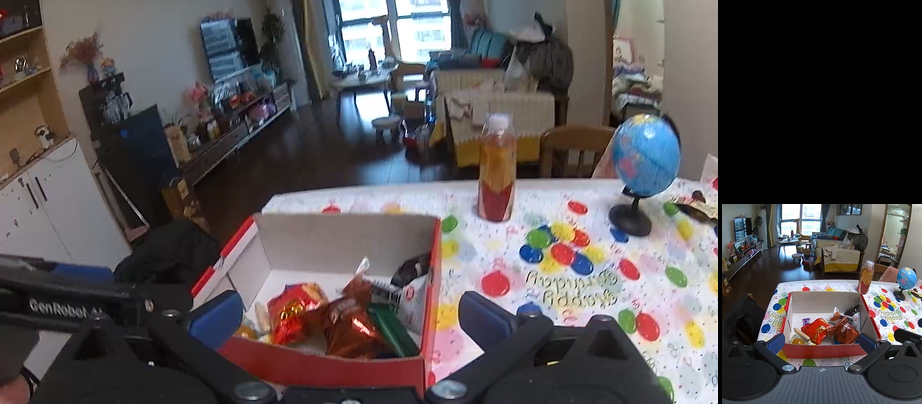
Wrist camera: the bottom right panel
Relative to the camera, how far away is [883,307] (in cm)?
55.0

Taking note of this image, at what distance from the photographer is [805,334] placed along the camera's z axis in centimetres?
38.0

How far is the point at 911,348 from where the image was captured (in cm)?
6.8

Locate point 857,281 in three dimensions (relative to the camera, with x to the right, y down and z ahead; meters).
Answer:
(0.232, -0.145, 0.722)

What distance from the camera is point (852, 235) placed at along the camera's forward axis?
1943mm

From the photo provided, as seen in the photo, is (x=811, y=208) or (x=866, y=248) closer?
(x=866, y=248)

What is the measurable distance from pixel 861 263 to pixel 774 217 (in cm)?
396.5

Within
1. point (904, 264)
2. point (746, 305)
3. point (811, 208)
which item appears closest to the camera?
point (746, 305)

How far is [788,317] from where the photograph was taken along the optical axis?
36.2 cm

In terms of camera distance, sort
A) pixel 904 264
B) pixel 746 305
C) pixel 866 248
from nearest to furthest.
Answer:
1. pixel 746 305
2. pixel 904 264
3. pixel 866 248

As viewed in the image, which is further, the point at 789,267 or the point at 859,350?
the point at 789,267

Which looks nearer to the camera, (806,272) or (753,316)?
(753,316)

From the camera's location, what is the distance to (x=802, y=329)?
15.78 inches

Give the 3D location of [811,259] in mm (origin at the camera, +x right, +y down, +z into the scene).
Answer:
(-224, -968, 2357)

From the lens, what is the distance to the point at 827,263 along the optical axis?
6.609 feet

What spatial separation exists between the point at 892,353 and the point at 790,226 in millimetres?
5140

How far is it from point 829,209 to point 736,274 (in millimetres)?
4032

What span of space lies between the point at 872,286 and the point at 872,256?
5.988 feet

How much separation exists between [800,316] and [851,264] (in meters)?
1.91

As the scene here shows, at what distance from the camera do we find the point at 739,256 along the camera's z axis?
2.17 m

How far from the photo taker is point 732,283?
1.94 metres

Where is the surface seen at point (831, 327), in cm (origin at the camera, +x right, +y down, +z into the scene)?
(3.0, 7.3, 36.1)

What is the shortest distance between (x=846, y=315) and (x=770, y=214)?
4.84 meters
